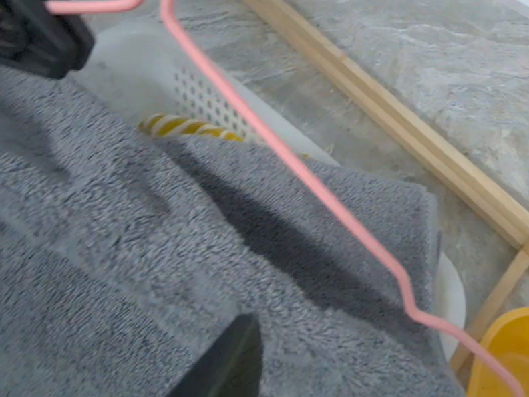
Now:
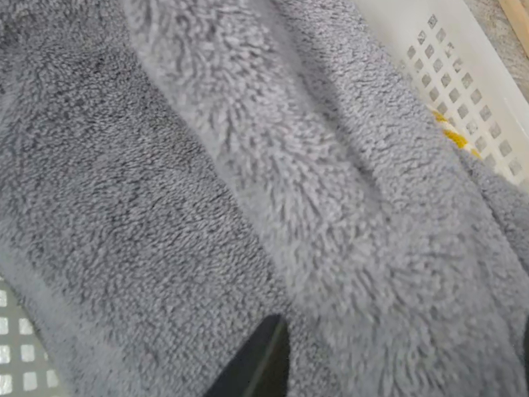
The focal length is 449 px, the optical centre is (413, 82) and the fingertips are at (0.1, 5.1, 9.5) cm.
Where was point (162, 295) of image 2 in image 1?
out of view
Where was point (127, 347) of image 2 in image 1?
out of view
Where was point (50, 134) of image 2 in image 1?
out of view
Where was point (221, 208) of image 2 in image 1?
[27, 241]
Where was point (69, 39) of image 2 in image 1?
out of view
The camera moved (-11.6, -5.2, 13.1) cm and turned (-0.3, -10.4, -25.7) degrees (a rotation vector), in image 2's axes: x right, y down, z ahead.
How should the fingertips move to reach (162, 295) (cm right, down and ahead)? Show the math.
Match in image 1: out of view, so can't triangulate
Estimated depth ≈ 13.9 cm
Right of the camera ≈ -7.7 cm
Down from the camera ≈ 6.2 cm
From the fingertips = (right, down, depth) − fingertips = (-7.7, 6.2, 13.9) − (0.1, 5.1, 9.5) = (-7.8, 1.1, 4.4) cm
Between the fingers? no
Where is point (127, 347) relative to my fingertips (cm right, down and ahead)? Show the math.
Match in image 1: out of view, so can't triangulate
Estimated depth ≈ 13.9 cm
Right of the camera ≈ -8.8 cm
Down from the camera ≈ 7.6 cm
From the fingertips = (right, down, depth) − fingertips = (-8.8, 7.6, 13.9) − (0.1, 5.1, 9.5) = (-8.9, 2.5, 4.4) cm
Between the fingers? no
